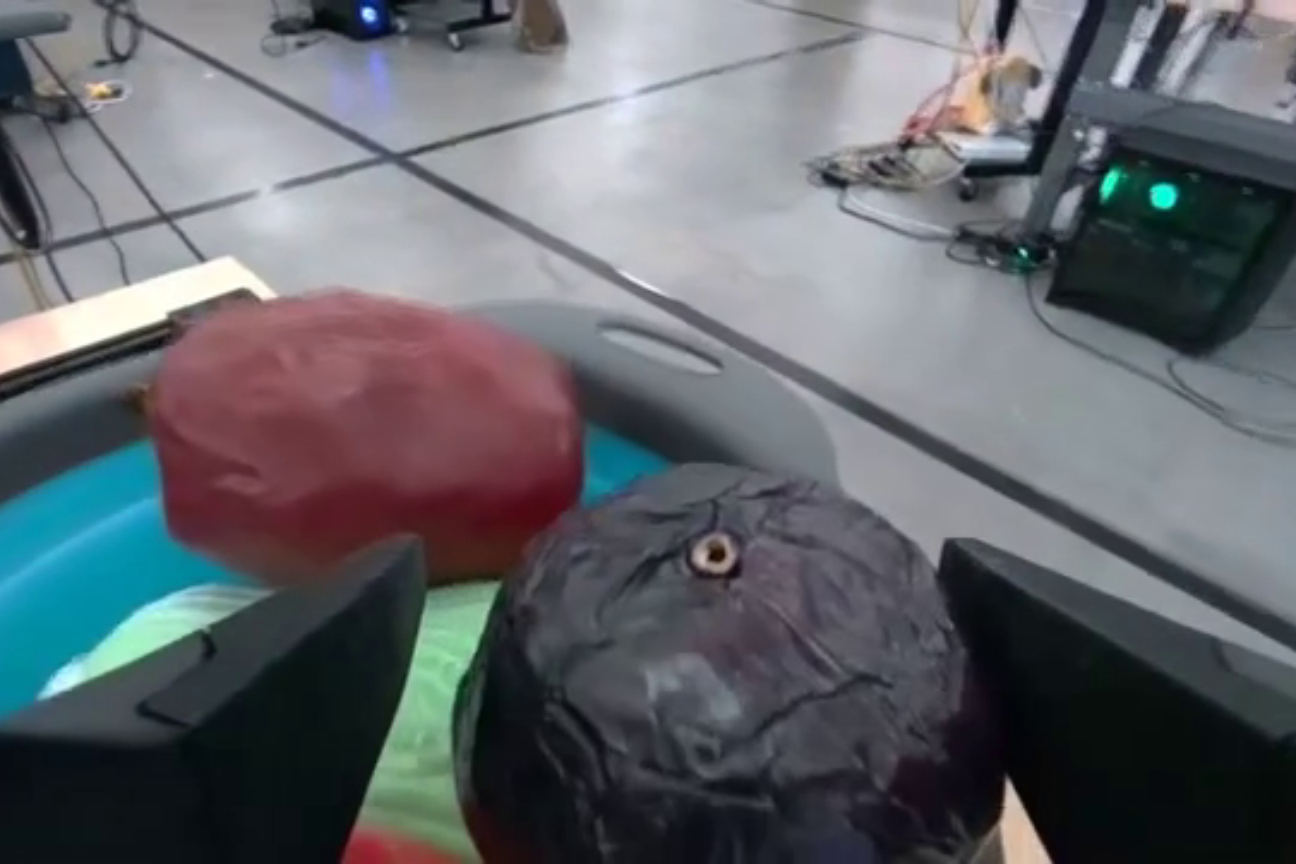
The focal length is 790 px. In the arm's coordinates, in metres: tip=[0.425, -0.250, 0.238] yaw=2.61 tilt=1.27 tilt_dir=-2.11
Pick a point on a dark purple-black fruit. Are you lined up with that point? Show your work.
Dark purple-black fruit: at (718, 661)
Spot straight below the gripper: (688, 571)
Error right in the picture ≈ -0.001 m
Error up in the picture ≈ -0.028 m
Picture right, in the arm's axes = (cos(yaw), sin(yaw)) = (cos(2.61), sin(2.61)) = (-0.862, 0.507)
Picture up, in the arm's axes = (-sin(yaw), cos(yaw)) = (-0.507, -0.862)
Move = error right × picture right + error up × picture up = -0.001 × (-0.862, 0.507) + (-0.028) × (-0.507, -0.862) = (0.015, 0.024) m
New position = tip + move = (0.425, -0.250) + (0.015, 0.024) = (0.440, -0.226) m
Distance to move = √(0.015² + 0.024²) = 0.028 m
Lined up (within 0.02 m)? 0.028 ≥ 0.02, so no
